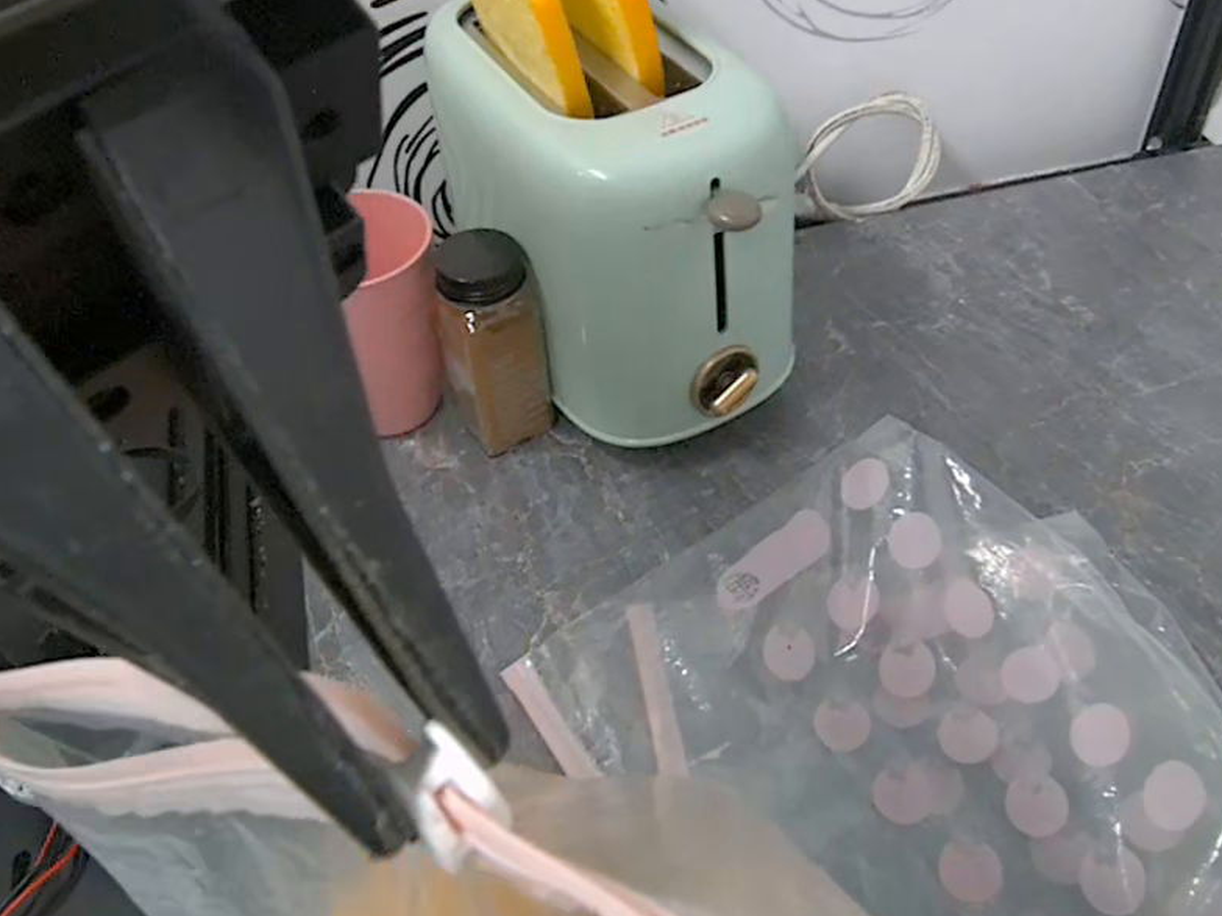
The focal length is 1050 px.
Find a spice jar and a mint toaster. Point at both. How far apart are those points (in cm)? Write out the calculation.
Spice jar: pixel (489, 323), depth ≈ 50.5 cm
Mint toaster: pixel (645, 200), depth ≈ 45.6 cm
Gap across the image ≈ 9.0 cm
Depth gap = 50.5 - 45.6 = 4.9 cm
Distance = √(gap across the image² + depth gap²) = √(9.0² + 4.9²) = 10.2 cm
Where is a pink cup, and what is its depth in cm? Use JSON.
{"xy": [395, 252], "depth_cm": 53.0}
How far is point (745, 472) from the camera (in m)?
0.554
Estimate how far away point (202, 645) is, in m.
0.106
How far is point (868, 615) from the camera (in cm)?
48.0
